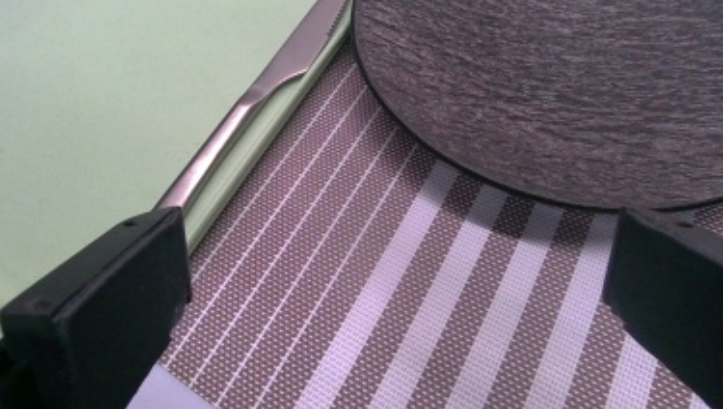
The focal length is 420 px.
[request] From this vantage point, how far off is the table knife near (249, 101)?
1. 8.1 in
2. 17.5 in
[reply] 1
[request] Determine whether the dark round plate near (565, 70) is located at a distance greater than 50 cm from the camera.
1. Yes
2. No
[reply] 2
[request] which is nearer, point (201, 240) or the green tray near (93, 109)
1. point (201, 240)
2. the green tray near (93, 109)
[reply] 1
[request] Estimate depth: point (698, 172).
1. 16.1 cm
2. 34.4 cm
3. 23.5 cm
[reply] 1
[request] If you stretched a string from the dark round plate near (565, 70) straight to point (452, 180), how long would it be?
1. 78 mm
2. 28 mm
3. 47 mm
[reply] 1
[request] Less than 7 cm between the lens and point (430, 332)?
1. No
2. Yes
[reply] 1
